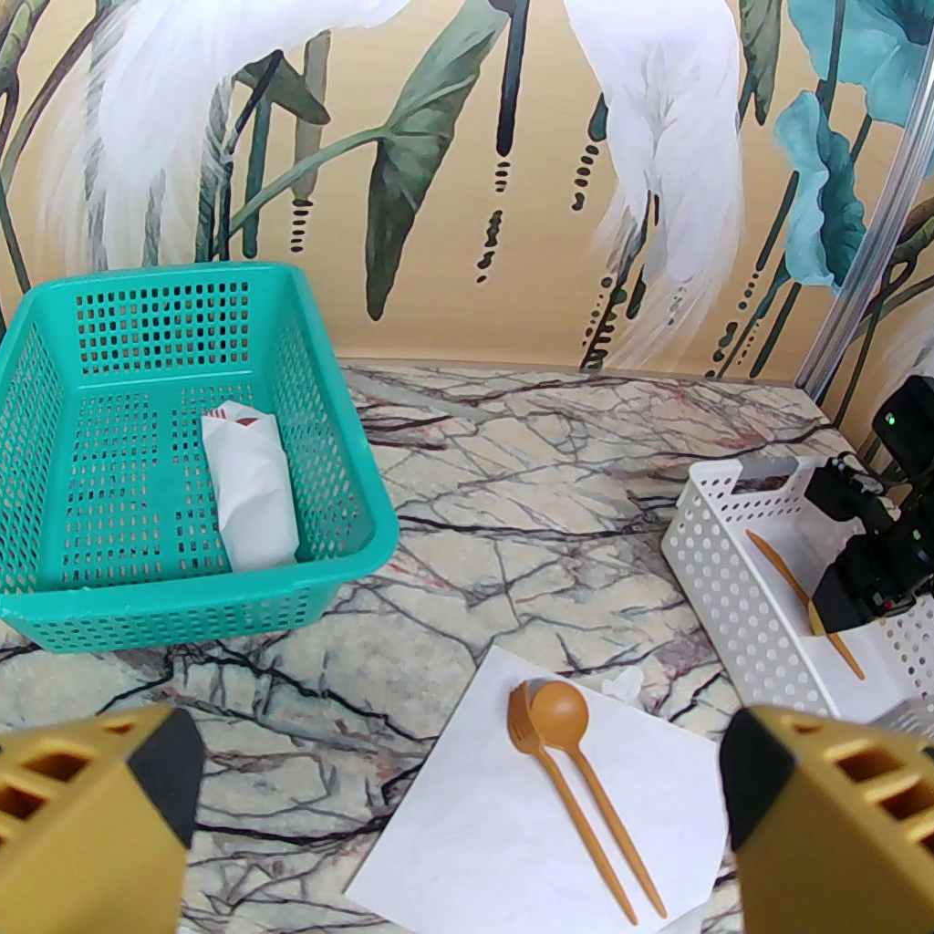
Quick check: fingertips to the napkin @ (239, 436), along the approach axis, how far? Reply in plain English.
Answer:
Measured along the approach axis, the fingertips are short of the napkin @ (239, 436) by 34.5cm.
how far do my fingers have to go to hit the fork @ (523, 734), each way
Reply in plain English.
Answer:
The displacement from the fingertips to the fork @ (523, 734) in the end-effector frame is 4.7cm to the right, 22.1cm down and 15.6cm forward.
does the gripper need to shift left to line up with the napkin @ (239, 436)
(Y/N)
Answer:
Y
